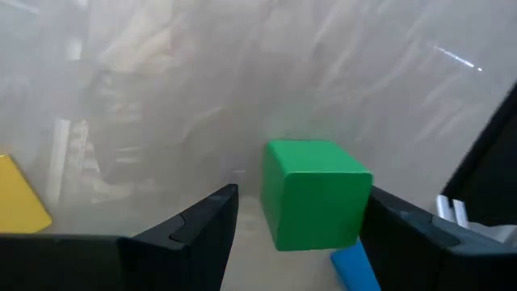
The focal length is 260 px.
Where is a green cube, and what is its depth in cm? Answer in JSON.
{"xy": [315, 194], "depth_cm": 8.2}
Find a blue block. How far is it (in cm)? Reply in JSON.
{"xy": [355, 267], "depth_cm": 12.0}
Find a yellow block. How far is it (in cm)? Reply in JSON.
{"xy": [18, 198], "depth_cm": 9.2}
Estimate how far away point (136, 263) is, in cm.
3.9
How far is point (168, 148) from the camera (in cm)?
9.9
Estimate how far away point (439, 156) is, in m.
0.121
